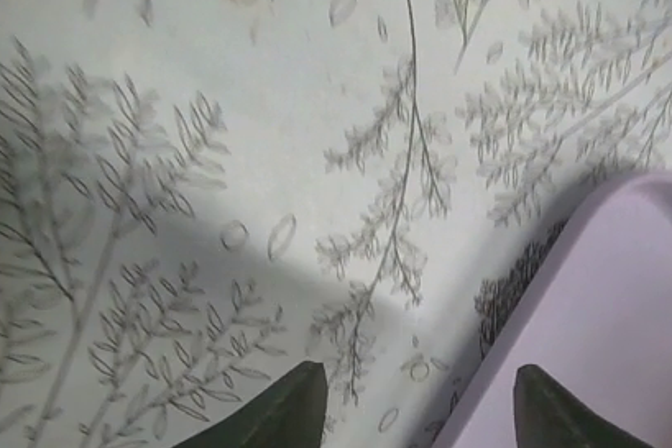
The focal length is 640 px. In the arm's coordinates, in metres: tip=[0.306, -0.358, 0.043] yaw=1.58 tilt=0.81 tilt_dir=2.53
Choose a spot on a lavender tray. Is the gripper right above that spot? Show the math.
Lavender tray: at (653, 317)
Going straight down, the gripper lands at: (362, 339)
Error right in the picture ≈ 0.111 m
Error up in the picture ≈ -0.009 m (measured in the arm's xy plane; from this camera angle, the point appears above the landing spot)
Picture right, in the arm's axes = (cos(yaw), sin(yaw)) = (cos(1.58), sin(1.58)) = (-0.009, 1.000)
Picture up, in the arm's axes = (-sin(yaw), cos(yaw)) = (-1.000, -0.009)
Move = error right · picture right + error up · picture up = 0.111 · (-0.009, 1.000) + (-0.009) · (-1.000, -0.009) = (0.008, 0.111) m
Goal = tip + move = (0.306, -0.358) + (0.008, 0.111) = (0.314, -0.247) m
Distance to move = √(0.008² + 0.111²) = 0.111 m
Lined up (within 0.02 m)? 0.111 ≥ 0.02, so no
